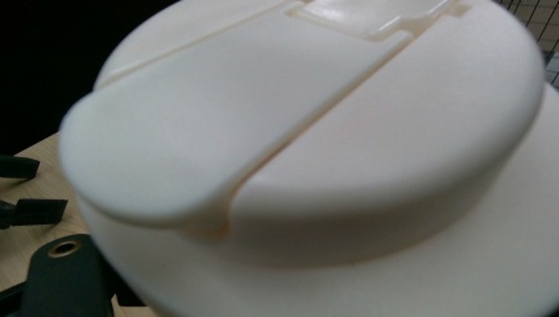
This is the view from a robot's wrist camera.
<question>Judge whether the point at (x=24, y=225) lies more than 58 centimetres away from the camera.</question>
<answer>no</answer>
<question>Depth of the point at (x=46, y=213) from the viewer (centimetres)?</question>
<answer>approx. 26.7 centimetres</answer>
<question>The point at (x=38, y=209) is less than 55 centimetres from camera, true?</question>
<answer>yes</answer>
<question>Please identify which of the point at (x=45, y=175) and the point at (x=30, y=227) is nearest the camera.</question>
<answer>the point at (x=30, y=227)</answer>
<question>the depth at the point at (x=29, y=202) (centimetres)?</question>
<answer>approx. 25.3 centimetres</answer>
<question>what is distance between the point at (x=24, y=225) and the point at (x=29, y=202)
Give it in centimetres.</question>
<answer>approx. 2.1 centimetres</answer>
